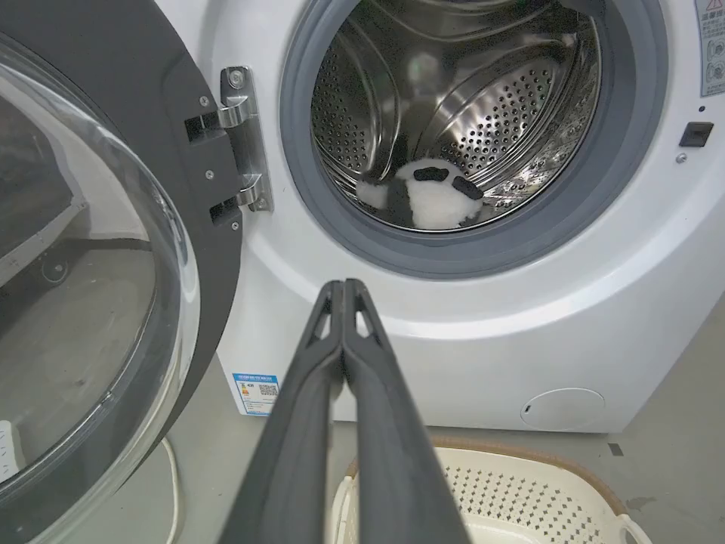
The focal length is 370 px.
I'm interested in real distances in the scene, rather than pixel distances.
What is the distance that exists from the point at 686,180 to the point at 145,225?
483 mm

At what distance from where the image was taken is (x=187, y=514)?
1.699ft

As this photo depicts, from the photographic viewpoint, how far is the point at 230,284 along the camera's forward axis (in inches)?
14.69

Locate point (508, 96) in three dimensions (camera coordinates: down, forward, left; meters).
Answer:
(-0.321, 0.698, -0.266)

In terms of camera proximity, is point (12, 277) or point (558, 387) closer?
point (12, 277)

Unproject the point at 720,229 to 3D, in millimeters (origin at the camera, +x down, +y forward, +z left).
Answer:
(-43, 381, -362)

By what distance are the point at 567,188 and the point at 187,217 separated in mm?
400

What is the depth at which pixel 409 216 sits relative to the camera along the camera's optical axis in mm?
606

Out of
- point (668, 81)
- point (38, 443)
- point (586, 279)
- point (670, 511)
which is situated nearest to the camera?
point (38, 443)

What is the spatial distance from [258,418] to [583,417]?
0.530 m

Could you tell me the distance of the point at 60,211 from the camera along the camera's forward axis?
0.223 meters

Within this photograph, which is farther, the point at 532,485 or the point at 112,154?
the point at 532,485

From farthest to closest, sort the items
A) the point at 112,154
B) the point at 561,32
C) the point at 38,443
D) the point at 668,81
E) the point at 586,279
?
the point at 561,32, the point at 586,279, the point at 668,81, the point at 38,443, the point at 112,154

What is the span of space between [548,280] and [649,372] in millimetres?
217

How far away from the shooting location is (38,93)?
0.165 meters

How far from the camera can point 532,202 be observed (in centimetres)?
46.1

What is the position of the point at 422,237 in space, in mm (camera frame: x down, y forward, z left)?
(-46, 502, -79)

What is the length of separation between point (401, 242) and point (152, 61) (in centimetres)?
31.7

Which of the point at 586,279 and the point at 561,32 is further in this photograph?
the point at 561,32

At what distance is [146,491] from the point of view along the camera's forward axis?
1.776 feet

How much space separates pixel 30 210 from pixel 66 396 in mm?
163

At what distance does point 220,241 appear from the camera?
0.350 metres

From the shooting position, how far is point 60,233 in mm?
232
